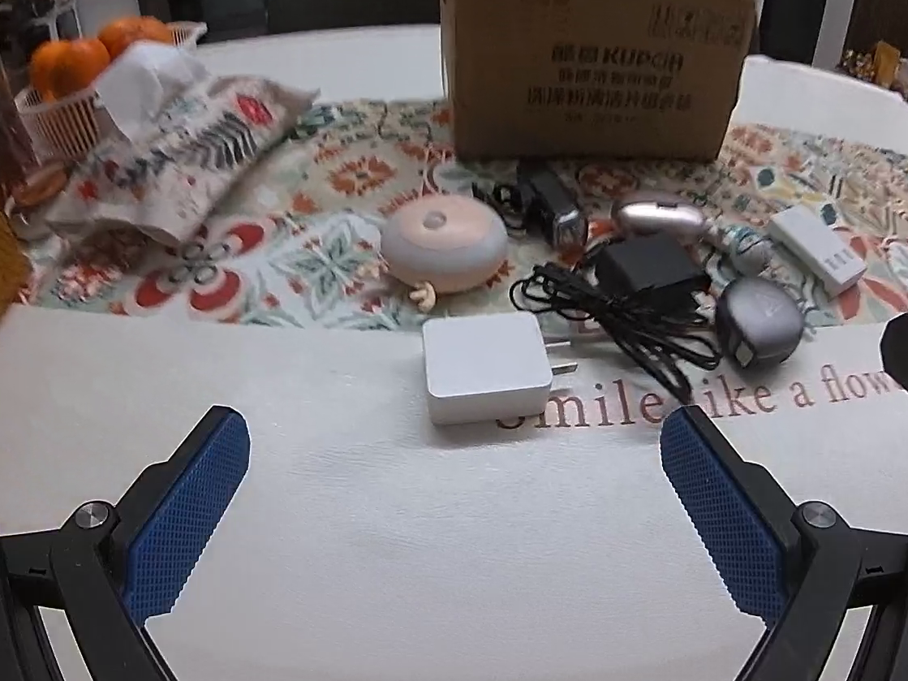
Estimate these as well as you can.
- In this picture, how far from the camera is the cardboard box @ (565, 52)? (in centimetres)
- The cardboard box @ (565, 52) appears at a camera distance of 31.3 cm.
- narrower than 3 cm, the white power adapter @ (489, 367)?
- No.
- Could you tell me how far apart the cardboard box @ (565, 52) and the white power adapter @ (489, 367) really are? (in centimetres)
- In the real scene, the cardboard box @ (565, 52) and the white power adapter @ (489, 367) are separated by 22.4 cm, point to point.
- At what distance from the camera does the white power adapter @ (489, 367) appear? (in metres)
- The white power adapter @ (489, 367) lies at roughly 0.210 m from the camera.
